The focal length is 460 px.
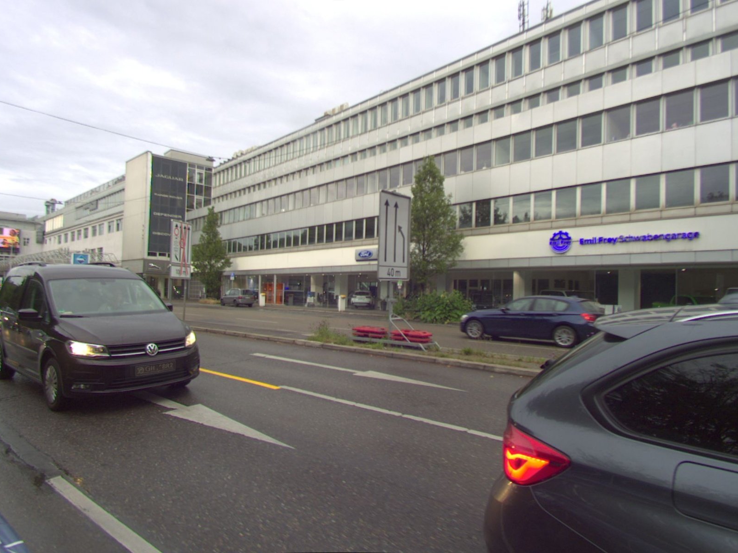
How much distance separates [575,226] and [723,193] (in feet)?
25.8

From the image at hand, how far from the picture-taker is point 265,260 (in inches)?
1829

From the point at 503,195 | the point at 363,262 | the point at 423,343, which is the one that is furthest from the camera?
the point at 363,262

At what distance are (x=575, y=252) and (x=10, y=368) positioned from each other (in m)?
23.9

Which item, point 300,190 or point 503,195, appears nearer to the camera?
point 503,195

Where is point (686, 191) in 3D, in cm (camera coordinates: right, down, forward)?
(1790, -469, 2717)

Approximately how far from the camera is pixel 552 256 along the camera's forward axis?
25.2m

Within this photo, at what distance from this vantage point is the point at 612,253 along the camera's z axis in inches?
907

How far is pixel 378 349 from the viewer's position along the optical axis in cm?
997

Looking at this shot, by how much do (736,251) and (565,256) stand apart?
6847mm

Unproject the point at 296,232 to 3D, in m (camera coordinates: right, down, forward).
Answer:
(-7.23, -4.26, 45.05)

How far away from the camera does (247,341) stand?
472 inches

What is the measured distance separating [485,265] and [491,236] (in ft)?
5.58

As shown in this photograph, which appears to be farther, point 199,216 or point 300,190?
point 199,216

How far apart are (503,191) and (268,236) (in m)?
29.4

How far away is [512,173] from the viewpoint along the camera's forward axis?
27.1m

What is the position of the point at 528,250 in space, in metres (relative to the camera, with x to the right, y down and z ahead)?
(8.82, -1.38, 26.07)

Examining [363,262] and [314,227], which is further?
[314,227]

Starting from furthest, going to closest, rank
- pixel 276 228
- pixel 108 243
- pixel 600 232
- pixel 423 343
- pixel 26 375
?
pixel 108 243, pixel 276 228, pixel 600 232, pixel 423 343, pixel 26 375

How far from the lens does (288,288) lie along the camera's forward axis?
168ft

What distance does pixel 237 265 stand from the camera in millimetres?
50777

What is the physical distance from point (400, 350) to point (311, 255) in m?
31.6

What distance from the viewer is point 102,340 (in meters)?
5.18
